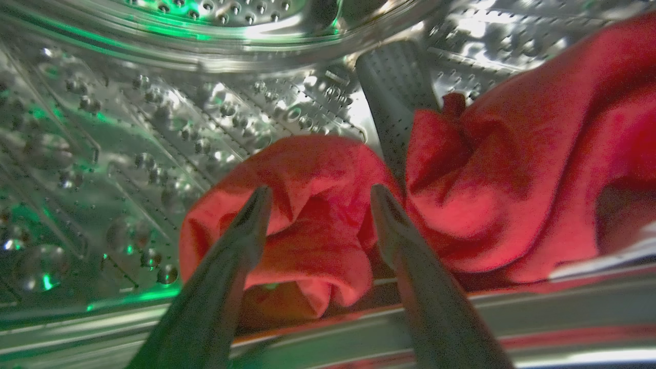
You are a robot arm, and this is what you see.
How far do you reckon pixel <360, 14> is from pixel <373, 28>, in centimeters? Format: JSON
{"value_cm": 2.2}
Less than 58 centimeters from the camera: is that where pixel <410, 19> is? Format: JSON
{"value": true}
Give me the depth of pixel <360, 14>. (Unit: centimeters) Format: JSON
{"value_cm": 27.3}
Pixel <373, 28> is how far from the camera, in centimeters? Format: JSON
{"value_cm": 28.3}
